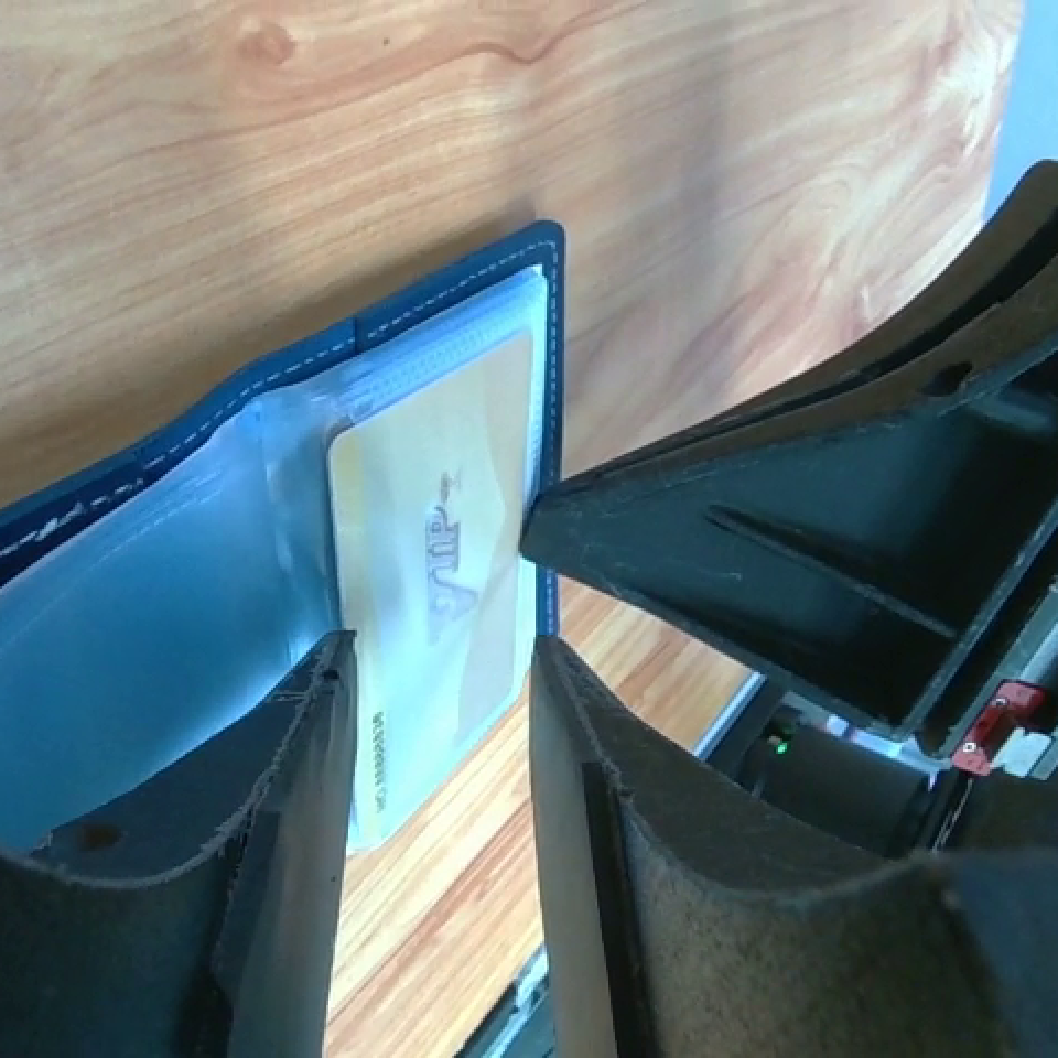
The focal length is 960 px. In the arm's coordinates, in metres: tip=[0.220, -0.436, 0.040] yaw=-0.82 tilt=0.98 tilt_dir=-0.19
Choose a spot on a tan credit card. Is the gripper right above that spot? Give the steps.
Tan credit card: at (430, 463)
Where the gripper would land: (358, 614)
Error right in the picture ~ 0.017 m
Error up in the picture ~ 0.023 m
Picture right, in the arm's axes = (cos(yaw), sin(yaw)) = (cos(-0.82), sin(-0.82)) = (0.682, -0.731)
Picture up, in the arm's axes = (-sin(yaw), cos(yaw)) = (0.731, 0.682)
Move = error right * picture right + error up * picture up = 0.017 * (0.682, -0.731) + 0.023 * (0.731, 0.682) = (0.028, 0.003) m
Target = tip + move = (0.220, -0.436) + (0.028, 0.003) = (0.248, -0.433) m
Distance to move = sqrt(0.028**2 + 0.003**2) = 0.028 m
Lined up (within 0.02 m)? 0.028 >= 0.02, so no
